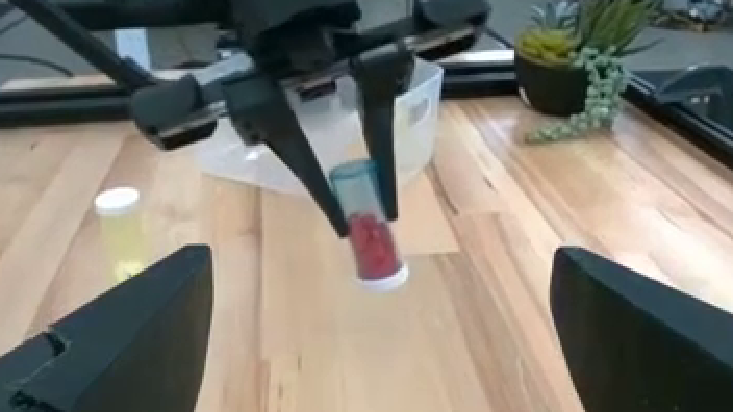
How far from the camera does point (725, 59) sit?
353.3 cm

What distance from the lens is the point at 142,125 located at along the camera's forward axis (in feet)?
1.045

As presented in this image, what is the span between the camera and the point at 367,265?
0.339m

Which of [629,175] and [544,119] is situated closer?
[629,175]

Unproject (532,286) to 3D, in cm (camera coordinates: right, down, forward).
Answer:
(10.3, 4.9, 43.4)

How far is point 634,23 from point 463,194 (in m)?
0.272

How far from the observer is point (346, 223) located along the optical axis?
0.334 m

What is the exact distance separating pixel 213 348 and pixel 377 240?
0.120 metres

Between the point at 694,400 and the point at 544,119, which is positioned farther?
the point at 544,119

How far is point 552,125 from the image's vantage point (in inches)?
25.86

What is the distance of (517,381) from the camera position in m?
0.359

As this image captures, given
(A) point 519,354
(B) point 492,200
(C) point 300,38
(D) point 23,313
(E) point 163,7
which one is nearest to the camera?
(C) point 300,38

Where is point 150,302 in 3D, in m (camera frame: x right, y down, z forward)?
(-0.026, 0.012, 0.081)

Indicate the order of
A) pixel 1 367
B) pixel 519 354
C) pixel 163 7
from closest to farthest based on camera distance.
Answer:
pixel 1 367
pixel 519 354
pixel 163 7

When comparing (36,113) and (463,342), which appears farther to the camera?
(36,113)

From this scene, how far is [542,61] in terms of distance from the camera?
2.187ft

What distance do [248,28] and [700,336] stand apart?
0.826 ft

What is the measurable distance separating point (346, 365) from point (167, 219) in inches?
8.50

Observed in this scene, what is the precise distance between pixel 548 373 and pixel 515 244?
12.7 cm

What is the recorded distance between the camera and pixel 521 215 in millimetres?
516

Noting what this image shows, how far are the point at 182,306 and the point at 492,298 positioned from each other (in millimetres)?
352

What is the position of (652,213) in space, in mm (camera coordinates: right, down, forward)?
(211, 5, 513)

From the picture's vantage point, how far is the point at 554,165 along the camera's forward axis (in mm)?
590
